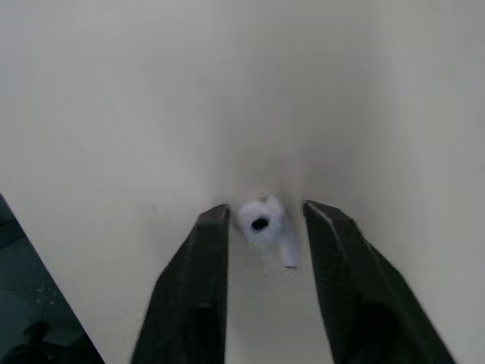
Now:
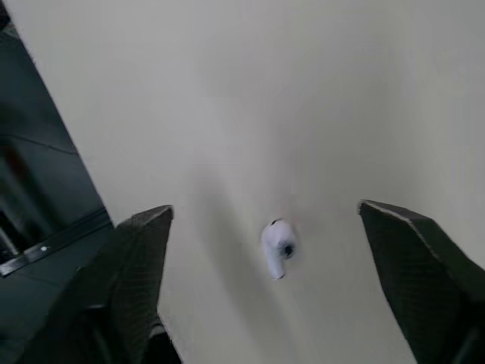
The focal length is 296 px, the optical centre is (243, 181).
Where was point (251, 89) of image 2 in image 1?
[221, 109]
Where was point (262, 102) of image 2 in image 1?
[236, 128]
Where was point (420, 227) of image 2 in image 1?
on the gripper
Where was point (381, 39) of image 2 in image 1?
[396, 50]
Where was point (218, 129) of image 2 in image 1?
[175, 162]
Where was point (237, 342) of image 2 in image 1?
out of view
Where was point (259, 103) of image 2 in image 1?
[232, 129]
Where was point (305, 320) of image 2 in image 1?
out of view
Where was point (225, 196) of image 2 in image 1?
hidden
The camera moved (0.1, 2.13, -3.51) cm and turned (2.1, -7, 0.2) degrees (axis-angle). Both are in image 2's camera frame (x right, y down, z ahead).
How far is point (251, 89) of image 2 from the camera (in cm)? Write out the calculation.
In image 1: (221, 109)
Lens distortion: small
Corrected for the turn = (221, 109) rotated by (-2.1, 7, -0.2) degrees = (257, 121)
Parallax in y = 121 - 89 = 32 px
Pixels from centre = 121 - 181 = -60 px
Depth = (focal length * move down - pixels from centre * move ahead) / parallax = (296 * 2.13 - (-60) * (-3.51)) / 32 = (630.48 - 210.6) / 32 = 419.88 / 32 = 13.1 cm
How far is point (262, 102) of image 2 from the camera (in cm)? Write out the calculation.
In image 1: (236, 128)
Lens distortion: small
Corrected for the turn = (236, 128) rotated by (-2.1, 7, -0.2) degrees = (272, 139)
Parallax in y = 139 - 102 = 37 px
Pixels from centre = 139 - 181 = -42 px
Depth = (focal length * move down - pixels from centre * move ahead) / parallax = (296 * 2.13 - (-42) * (-3.51)) / 37 = (630.48 - 147.42) / 37 = 483.06 / 37 = 13.1 cm
